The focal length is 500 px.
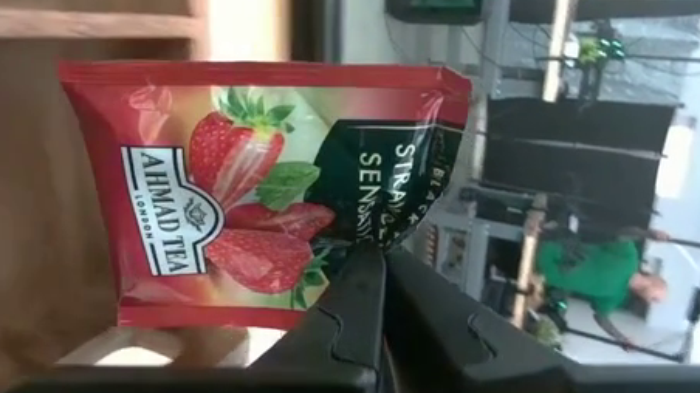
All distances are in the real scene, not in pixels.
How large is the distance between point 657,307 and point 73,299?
11.822ft

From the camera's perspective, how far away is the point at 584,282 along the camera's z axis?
3.077 metres

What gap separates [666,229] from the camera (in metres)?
3.061

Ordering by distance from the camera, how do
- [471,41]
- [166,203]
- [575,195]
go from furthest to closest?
[575,195] > [471,41] > [166,203]

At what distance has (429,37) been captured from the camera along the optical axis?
2.994m

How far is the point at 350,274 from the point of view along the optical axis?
0.293 ft

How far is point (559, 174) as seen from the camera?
10.753ft

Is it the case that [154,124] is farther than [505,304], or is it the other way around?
[505,304]

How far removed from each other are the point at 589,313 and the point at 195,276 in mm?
3418

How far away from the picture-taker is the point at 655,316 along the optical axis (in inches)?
123.50

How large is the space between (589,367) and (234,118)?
72mm

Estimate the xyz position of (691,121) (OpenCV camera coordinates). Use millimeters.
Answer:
(1894, -420, 2820)

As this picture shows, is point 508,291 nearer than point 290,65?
No

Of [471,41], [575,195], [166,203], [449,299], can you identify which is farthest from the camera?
[575,195]

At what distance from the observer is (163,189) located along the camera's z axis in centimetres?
9.9

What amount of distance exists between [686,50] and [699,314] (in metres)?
1.558

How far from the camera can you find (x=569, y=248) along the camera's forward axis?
121.34 inches

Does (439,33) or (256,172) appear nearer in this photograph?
(256,172)

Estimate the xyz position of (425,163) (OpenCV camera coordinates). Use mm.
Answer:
(14, -7, 98)

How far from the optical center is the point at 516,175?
341.1 cm

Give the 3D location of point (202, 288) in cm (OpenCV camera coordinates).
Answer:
(-3.3, 2.1, 11.3)

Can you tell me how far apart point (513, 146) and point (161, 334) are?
3.457 m

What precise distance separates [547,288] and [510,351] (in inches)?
133.81
